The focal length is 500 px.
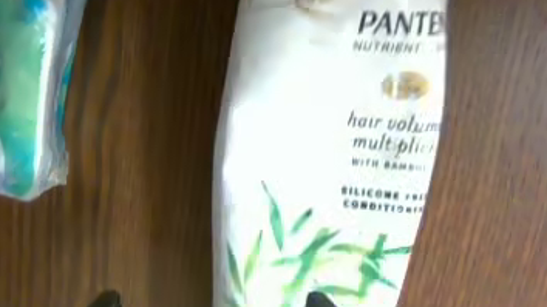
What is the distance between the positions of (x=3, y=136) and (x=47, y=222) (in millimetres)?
51

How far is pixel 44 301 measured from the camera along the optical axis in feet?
0.61

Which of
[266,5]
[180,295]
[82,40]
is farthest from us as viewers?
[180,295]

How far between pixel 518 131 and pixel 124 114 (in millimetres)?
133

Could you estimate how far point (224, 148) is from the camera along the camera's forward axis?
14.1 centimetres

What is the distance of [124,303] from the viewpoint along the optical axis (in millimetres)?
188

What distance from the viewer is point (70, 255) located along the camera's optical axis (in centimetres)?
18.3

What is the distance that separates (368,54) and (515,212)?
9.0cm

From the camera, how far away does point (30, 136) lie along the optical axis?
0.14m

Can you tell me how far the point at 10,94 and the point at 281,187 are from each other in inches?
3.27

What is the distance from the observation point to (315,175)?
5.52 inches

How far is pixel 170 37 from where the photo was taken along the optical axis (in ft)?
0.54

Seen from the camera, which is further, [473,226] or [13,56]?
[473,226]

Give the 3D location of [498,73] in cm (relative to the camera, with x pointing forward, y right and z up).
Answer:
(17.2, 7.2, 2.6)

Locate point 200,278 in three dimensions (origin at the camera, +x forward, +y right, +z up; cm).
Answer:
(18.7, -2.8, -4.7)

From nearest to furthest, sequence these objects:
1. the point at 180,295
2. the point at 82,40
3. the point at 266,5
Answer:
the point at 266,5
the point at 82,40
the point at 180,295

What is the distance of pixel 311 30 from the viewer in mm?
130

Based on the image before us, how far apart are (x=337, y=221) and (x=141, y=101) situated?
0.257ft

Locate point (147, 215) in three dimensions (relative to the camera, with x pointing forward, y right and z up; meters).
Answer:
(0.180, -0.046, -0.023)

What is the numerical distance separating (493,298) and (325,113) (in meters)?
0.10

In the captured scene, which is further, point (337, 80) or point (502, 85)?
point (502, 85)

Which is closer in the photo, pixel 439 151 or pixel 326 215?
pixel 326 215

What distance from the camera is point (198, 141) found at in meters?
0.17
